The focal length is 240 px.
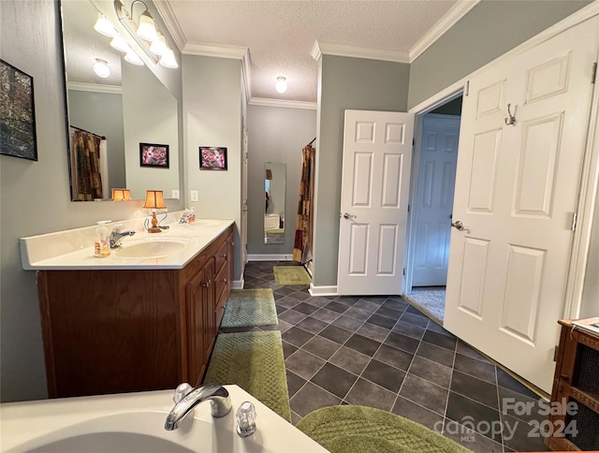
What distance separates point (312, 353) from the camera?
1766 mm

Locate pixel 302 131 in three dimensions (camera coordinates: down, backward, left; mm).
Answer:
(-1675, -4242, -58)

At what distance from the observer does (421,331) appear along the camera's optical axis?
2092 millimetres

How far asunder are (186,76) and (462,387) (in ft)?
11.8

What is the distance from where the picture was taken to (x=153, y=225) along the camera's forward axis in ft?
5.91

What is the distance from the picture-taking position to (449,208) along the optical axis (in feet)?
9.92

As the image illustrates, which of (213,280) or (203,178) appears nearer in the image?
(213,280)

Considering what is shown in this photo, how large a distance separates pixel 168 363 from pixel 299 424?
694 millimetres

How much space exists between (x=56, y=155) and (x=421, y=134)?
3083 mm

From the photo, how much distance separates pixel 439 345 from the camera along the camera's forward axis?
1.89 meters

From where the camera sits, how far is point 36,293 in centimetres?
98

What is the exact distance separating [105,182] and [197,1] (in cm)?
174

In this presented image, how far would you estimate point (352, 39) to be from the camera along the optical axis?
8.08 feet

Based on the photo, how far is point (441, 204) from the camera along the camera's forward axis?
302 cm

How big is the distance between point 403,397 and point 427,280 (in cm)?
211

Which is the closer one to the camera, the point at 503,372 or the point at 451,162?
the point at 503,372

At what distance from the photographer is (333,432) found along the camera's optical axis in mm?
1142

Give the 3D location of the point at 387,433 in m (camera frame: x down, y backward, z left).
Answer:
(0.99, -1.15, -0.42)

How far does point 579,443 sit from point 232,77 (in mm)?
3615

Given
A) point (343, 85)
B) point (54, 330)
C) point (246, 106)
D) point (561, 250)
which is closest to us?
point (54, 330)

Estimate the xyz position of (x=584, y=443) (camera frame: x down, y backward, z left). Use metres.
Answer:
(0.91, -1.01, -1.20)

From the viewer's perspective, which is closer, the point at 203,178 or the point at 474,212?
the point at 474,212

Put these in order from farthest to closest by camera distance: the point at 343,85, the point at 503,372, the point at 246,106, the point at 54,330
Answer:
1. the point at 246,106
2. the point at 343,85
3. the point at 503,372
4. the point at 54,330
